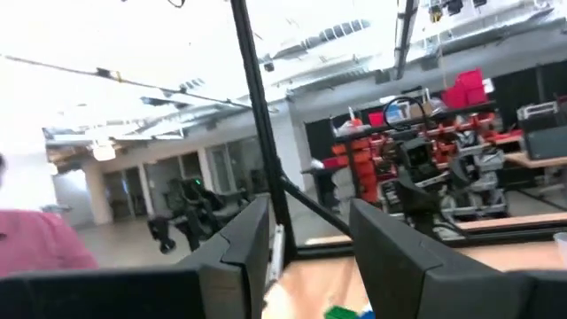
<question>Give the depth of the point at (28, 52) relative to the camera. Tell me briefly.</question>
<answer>3.38 m or so.</answer>
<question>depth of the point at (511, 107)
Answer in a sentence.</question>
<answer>That's 3.79 m.</answer>
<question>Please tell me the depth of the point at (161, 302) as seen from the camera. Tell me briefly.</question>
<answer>Close to 0.04 m.</answer>
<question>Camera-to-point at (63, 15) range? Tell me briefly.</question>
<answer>3.06 m, roughly.</answer>
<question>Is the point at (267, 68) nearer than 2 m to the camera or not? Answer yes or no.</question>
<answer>no</answer>
